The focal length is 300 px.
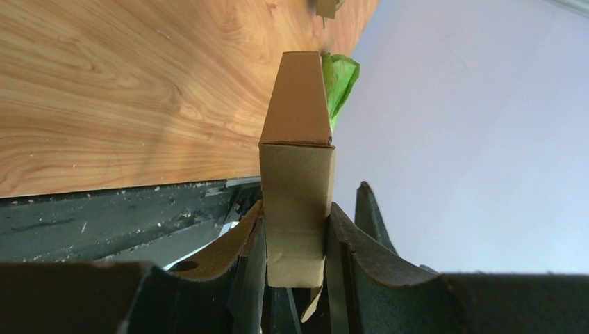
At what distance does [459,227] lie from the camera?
78.7 centimetres

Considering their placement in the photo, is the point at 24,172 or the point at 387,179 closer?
the point at 24,172

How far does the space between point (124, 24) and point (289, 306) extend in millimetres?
196

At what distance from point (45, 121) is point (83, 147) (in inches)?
1.23

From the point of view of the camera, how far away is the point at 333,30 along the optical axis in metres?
0.536

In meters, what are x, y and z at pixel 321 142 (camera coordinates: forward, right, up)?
(0.102, 0.007, 0.009)

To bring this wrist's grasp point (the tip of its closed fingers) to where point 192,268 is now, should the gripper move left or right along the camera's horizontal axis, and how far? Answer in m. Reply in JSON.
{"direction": "left", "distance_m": 0.024}

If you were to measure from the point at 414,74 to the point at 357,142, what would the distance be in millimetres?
236

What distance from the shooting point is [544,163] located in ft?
2.453

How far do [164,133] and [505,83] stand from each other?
850mm

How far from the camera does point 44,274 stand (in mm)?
32

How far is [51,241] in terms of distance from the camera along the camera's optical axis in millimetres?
194

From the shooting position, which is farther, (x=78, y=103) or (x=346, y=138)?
(x=346, y=138)

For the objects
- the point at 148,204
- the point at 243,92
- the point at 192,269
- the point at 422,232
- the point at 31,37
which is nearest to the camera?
the point at 192,269

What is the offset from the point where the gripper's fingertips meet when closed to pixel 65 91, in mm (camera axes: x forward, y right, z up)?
(6, -121, 58)

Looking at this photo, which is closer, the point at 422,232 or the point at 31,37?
the point at 31,37

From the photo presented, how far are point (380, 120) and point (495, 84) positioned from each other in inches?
11.98

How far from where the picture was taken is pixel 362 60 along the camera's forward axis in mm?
831

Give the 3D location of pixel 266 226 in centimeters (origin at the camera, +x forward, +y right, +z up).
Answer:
(11.8, -1.3, -2.2)

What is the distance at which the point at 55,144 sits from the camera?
166 millimetres

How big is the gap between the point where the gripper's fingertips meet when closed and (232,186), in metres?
0.334

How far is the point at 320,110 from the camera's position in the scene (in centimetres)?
12.1

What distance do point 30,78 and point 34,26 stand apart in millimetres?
24

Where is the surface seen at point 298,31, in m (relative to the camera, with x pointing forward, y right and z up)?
(0.396, -0.002, 0.183)

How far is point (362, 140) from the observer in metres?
0.835

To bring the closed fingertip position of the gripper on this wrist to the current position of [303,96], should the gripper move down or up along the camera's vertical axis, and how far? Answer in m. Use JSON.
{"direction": "up", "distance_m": 0.049}

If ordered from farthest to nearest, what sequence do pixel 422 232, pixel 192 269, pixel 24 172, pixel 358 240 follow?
pixel 422 232, pixel 24 172, pixel 358 240, pixel 192 269
